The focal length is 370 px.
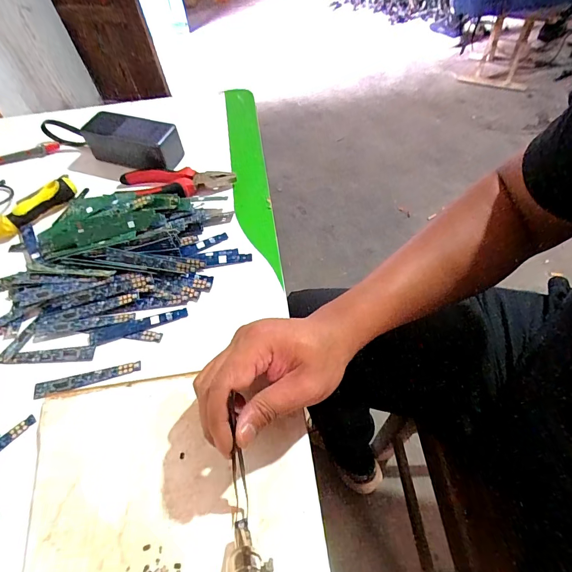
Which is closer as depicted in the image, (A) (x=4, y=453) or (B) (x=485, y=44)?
(A) (x=4, y=453)

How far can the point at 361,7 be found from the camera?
219.8 cm

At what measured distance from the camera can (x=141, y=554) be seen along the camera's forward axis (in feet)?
0.90

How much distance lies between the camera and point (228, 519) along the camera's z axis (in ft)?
0.92

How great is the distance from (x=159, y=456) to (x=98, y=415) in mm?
71

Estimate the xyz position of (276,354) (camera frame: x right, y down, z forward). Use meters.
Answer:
(-0.007, 0.050, 0.271)

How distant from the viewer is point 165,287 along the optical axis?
0.41 m

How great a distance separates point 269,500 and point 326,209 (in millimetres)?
1349

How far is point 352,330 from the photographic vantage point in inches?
12.37

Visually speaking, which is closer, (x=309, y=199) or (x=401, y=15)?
(x=309, y=199)

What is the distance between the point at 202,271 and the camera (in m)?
0.42

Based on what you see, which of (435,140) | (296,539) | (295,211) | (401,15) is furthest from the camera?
(401,15)

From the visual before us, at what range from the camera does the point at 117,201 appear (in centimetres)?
44.6

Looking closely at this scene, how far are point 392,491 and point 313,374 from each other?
774 millimetres

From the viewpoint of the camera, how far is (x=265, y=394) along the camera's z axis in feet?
0.89

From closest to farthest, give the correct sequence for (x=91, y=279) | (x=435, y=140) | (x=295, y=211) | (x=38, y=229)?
1. (x=91, y=279)
2. (x=38, y=229)
3. (x=295, y=211)
4. (x=435, y=140)

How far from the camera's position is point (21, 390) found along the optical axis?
0.36m

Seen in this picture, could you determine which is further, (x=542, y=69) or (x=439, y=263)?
(x=542, y=69)

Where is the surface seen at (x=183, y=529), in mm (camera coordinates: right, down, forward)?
(-77, 183, 280)

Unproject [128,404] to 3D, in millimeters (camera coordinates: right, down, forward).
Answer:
(-143, 107, 337)

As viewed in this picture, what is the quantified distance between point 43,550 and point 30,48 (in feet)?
4.76

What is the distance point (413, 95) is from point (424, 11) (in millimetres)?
788

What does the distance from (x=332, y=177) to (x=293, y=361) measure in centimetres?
141.5
